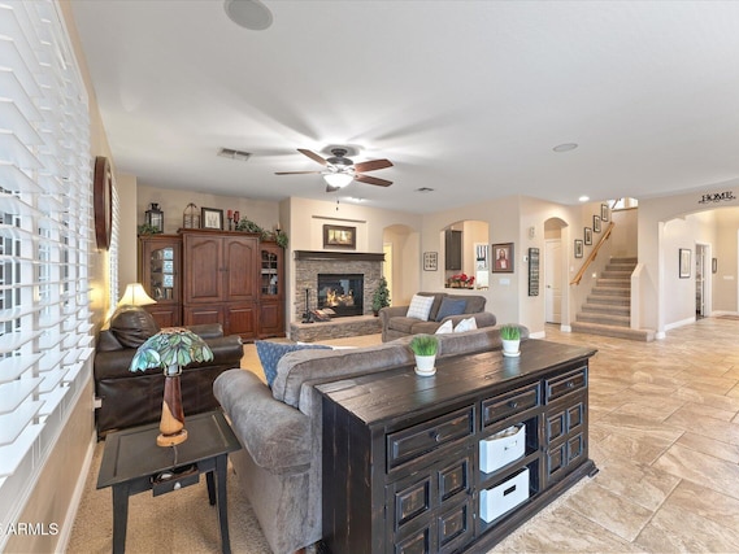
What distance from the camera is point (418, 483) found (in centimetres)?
142

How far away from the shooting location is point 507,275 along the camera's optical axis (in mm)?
6552

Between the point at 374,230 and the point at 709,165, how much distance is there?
5423 millimetres

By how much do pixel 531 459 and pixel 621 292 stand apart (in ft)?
24.5

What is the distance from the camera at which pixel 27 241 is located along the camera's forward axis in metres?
1.29

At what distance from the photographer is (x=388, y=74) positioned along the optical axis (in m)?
2.48

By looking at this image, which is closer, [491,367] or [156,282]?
[491,367]

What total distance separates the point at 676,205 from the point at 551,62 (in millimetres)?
5704

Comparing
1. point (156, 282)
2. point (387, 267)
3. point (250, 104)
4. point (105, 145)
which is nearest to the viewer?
point (250, 104)

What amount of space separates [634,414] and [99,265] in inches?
190

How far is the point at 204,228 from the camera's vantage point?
5.98m

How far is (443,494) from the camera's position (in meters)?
1.51

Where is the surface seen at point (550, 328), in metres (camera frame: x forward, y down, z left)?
(7.74, 1.17, -4.07)

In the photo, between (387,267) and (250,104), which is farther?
(387,267)

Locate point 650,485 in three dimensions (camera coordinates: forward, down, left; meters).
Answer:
(2.10, 1.29, -1.73)

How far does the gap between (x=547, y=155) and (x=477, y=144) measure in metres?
1.00

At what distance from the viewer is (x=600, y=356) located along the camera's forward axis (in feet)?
17.2

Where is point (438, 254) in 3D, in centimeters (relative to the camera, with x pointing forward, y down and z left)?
(813, -51, -162)

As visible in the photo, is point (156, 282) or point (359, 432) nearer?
point (359, 432)

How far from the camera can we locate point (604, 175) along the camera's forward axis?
4913 millimetres

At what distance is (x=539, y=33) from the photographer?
2.03 m

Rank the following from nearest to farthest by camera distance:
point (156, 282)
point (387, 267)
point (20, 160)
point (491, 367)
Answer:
1. point (20, 160)
2. point (491, 367)
3. point (156, 282)
4. point (387, 267)

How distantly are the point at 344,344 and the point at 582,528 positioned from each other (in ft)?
15.7
